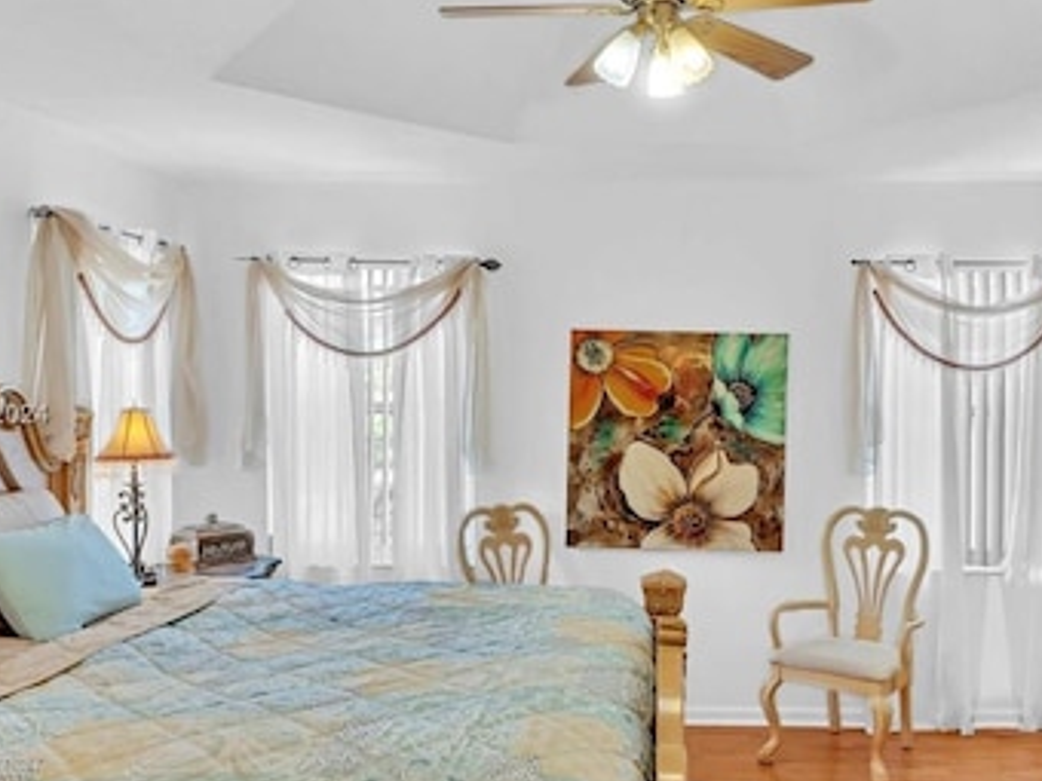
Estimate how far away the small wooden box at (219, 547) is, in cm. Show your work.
Endpoints: (171, 544), (256, 544)
Real span ~ 36.5 cm
Span in the image = 256 - 171 = 85 px
Focal length ~ 1100 px
Distance from the camera = focal length * real span / span in the image = 1100 * 36.5 / 85 = 472.4 cm
